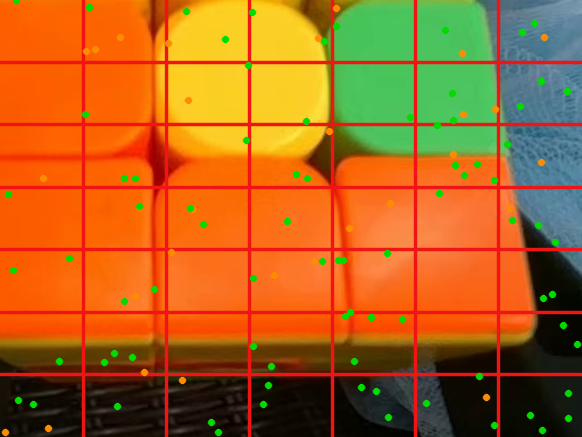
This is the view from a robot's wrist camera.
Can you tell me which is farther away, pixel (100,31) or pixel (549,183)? My answer is pixel (549,183).
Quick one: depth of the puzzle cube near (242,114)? The depth is 0.083 m.
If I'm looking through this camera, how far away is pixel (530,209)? It's roughly 0.164 m from the lens.
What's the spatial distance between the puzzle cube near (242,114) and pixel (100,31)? approx 0.019 m
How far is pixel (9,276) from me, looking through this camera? I'd say 0.074 m.
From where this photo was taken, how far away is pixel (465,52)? About 0.090 m from the camera.
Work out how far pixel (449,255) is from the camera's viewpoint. 0.084 m or so.
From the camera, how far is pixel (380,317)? It's roughly 0.081 m from the lens.
